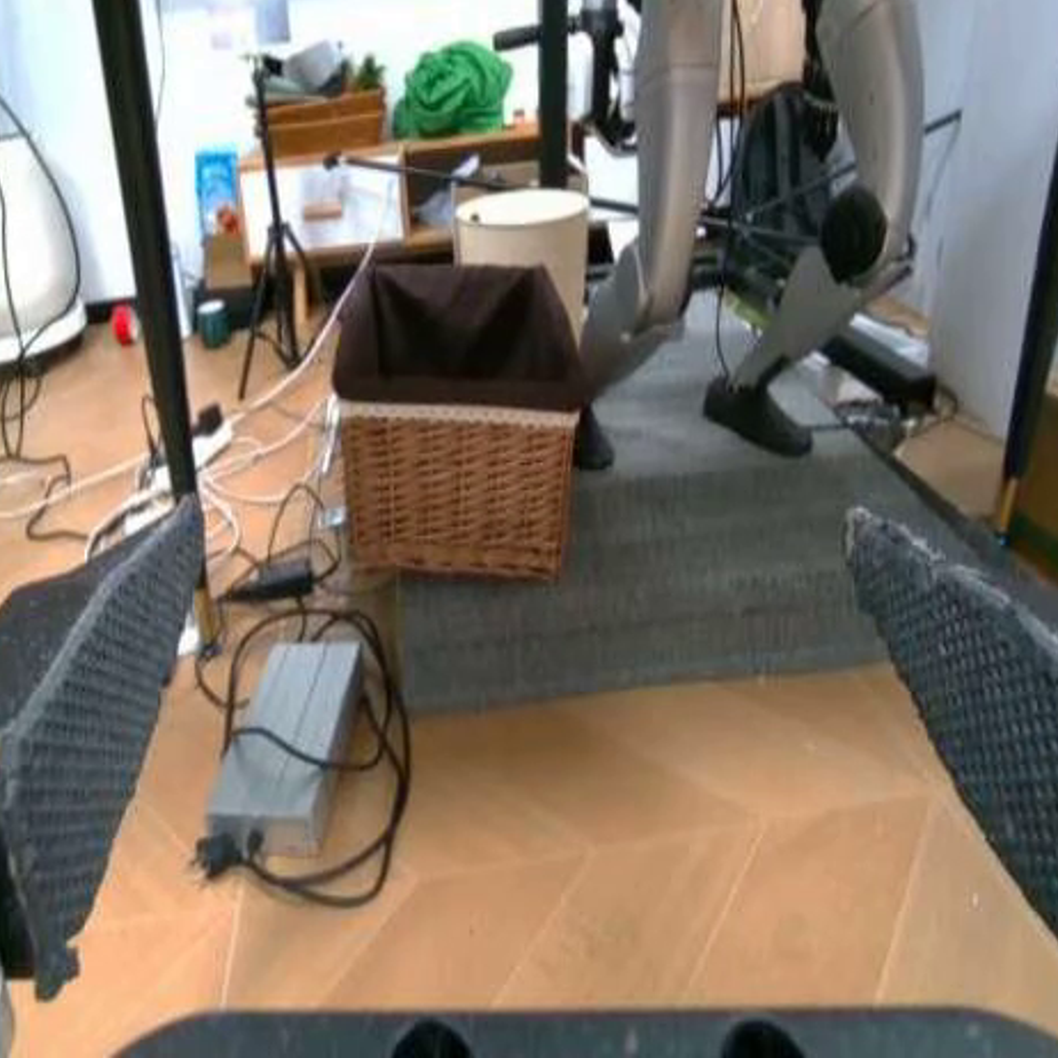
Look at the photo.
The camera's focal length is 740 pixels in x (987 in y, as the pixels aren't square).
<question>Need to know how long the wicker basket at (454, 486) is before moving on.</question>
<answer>291 millimeters</answer>
